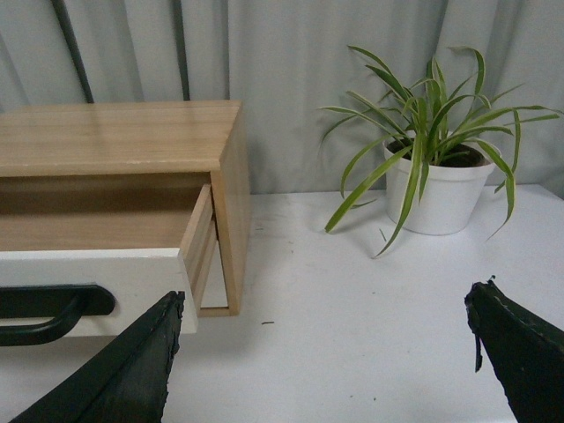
point (x=307, y=369) camera distance ... 37.5 centimeters
depth of point (x=534, y=322) ... 7.8 centimeters
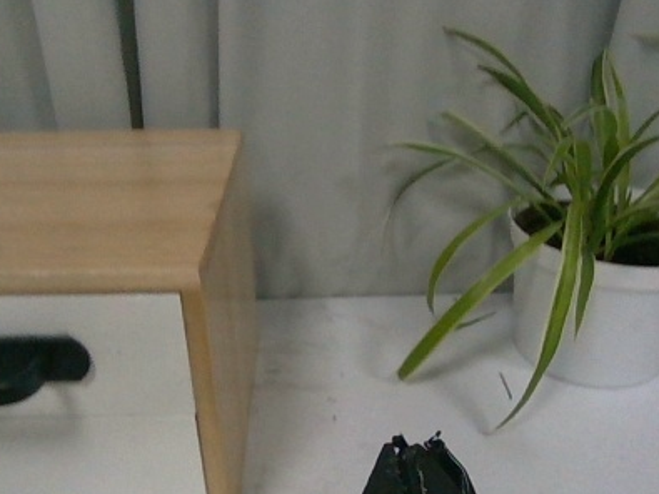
point (x=606, y=80) camera distance ... 59.3 centimeters
depth of point (x=424, y=50) ... 59.6 centimeters
